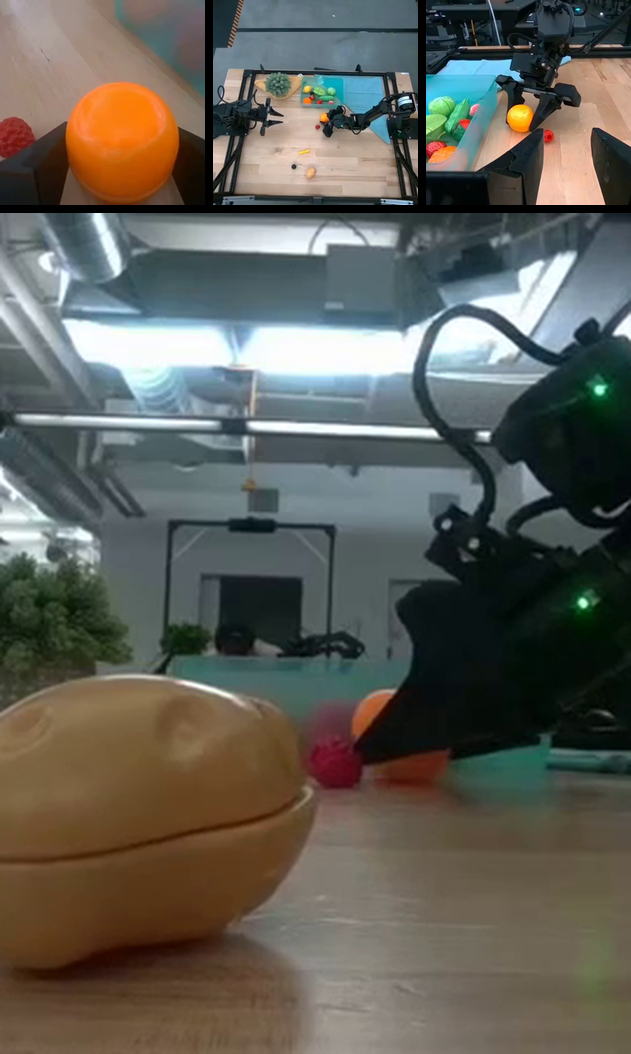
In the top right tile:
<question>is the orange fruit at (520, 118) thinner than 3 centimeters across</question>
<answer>no</answer>
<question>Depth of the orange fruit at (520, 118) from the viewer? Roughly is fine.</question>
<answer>34 centimeters</answer>
